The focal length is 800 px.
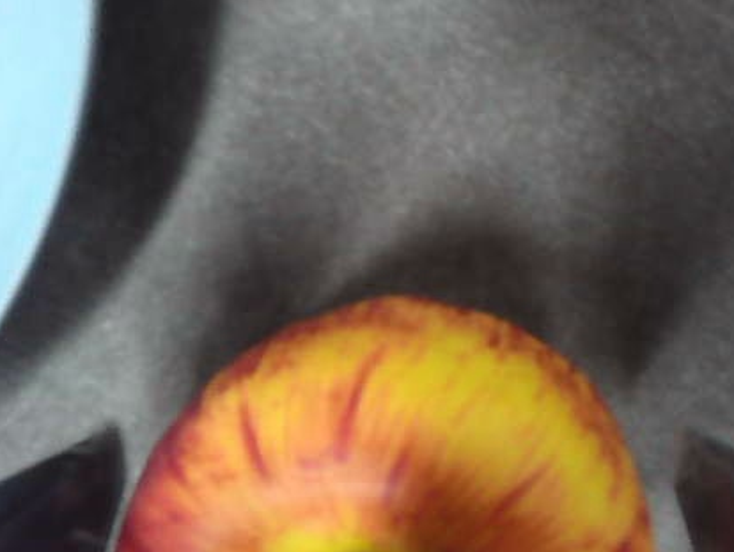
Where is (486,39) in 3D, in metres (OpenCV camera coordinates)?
(0.021, -0.041, 0.139)

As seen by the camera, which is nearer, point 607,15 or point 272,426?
point 272,426

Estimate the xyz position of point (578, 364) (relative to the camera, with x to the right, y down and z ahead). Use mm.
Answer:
(39, 16, 145)

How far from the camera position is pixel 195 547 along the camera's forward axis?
0.291ft

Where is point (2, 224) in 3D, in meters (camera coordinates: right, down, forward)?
(-0.057, -0.008, 0.129)

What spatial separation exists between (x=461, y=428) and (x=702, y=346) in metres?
0.078

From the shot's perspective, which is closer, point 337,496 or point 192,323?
point 337,496

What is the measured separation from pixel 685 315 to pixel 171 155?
0.096m

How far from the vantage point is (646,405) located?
145mm

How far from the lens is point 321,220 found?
143 mm

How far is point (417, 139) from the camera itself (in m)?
0.141

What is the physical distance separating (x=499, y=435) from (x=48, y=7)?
9.5cm

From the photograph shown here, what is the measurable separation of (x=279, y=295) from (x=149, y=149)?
3.4 cm

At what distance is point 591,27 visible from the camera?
0.138 meters

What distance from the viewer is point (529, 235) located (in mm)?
142

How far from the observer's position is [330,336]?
0.095 m

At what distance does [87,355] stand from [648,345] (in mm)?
102

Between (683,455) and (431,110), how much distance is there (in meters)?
0.072

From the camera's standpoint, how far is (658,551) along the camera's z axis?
150 millimetres

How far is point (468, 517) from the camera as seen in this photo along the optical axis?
83 millimetres

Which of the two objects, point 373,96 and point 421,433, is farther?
point 373,96
